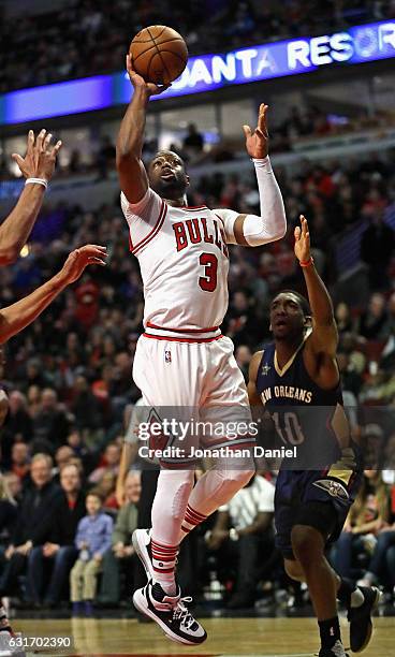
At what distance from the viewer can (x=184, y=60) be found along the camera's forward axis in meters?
5.87

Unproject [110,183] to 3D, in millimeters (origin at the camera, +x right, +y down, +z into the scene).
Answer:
(-1870, -3108, 23078)

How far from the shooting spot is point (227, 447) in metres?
5.92

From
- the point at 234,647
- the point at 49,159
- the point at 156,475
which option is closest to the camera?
the point at 49,159

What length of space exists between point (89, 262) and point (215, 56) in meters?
13.4

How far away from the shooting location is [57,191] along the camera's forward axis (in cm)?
2425

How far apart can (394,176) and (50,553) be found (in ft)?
31.4

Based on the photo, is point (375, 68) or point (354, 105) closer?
point (375, 68)

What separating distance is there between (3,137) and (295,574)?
66.3ft

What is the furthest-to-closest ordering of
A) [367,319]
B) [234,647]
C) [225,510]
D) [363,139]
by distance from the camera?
1. [363,139]
2. [367,319]
3. [225,510]
4. [234,647]

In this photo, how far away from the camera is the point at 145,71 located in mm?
5789

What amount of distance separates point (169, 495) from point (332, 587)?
107cm

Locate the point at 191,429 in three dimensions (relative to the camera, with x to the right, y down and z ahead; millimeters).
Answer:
(-32, 549, 5844)

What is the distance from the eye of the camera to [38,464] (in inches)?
445

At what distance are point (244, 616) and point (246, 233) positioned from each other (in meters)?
4.41

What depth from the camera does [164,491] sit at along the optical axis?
5.86 meters

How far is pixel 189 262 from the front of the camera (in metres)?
5.91

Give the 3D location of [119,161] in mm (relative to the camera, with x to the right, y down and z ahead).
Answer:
(-409, -877, 5676)

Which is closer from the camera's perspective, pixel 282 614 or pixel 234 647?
pixel 234 647

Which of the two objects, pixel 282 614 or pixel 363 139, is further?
pixel 363 139

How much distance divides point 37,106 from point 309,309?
14686 millimetres

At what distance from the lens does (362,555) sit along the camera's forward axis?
984cm

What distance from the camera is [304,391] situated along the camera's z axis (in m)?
6.38
